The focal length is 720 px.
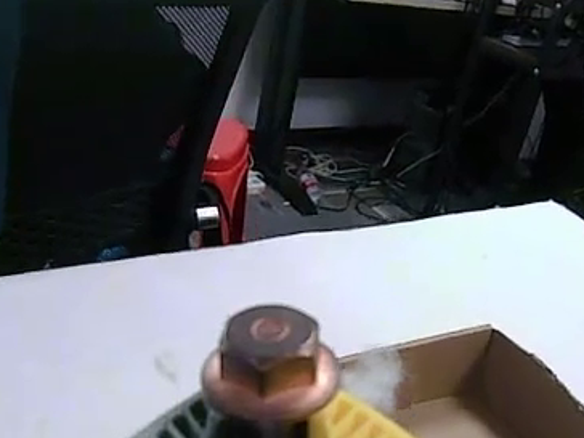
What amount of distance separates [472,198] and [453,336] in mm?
2210

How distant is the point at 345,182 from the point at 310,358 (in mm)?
2443

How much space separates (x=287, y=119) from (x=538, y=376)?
202.3cm

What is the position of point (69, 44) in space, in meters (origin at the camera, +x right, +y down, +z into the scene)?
(-0.171, -0.135, 0.568)

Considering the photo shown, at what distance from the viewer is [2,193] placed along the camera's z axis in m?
0.523

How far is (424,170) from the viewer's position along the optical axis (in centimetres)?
259.5

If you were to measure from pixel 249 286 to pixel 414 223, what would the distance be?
209mm

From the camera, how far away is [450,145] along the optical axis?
2.396m

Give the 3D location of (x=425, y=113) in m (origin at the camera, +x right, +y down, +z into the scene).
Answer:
(0.481, -0.380, 2.597)

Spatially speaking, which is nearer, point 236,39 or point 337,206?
point 236,39

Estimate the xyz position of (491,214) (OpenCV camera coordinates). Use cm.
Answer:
(20.1, -0.5, 72.4)

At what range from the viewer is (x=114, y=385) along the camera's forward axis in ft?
1.372

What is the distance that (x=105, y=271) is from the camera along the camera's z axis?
51.9cm

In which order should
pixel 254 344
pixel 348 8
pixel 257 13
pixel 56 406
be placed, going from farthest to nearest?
pixel 348 8 → pixel 257 13 → pixel 56 406 → pixel 254 344

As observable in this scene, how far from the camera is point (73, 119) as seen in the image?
2.120ft

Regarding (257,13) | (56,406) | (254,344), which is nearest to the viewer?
(254,344)

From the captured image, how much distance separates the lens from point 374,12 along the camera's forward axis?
93.82 inches

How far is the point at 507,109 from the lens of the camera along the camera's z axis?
7.987ft

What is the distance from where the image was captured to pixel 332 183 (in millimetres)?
2513

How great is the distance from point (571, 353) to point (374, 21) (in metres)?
2.027

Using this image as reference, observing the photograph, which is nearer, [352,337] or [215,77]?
[352,337]

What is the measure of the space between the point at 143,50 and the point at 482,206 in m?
2.030

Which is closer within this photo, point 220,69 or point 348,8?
point 220,69
